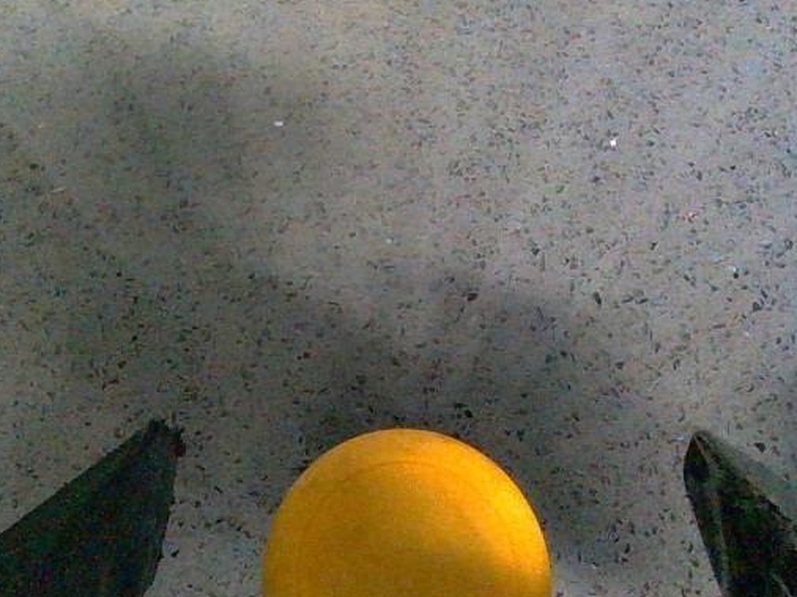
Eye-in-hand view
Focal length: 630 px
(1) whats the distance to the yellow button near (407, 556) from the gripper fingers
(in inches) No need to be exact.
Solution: ~1 inch
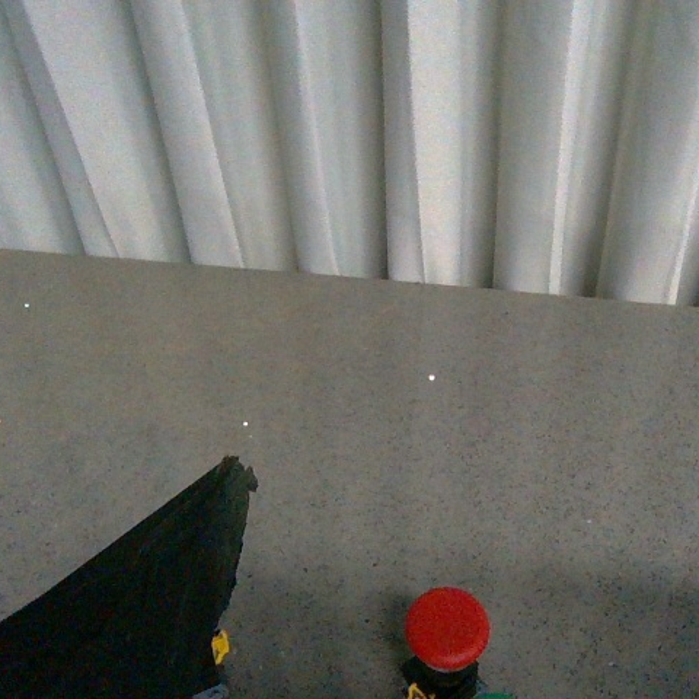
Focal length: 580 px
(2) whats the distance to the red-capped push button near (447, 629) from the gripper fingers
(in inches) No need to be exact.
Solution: ~7 inches
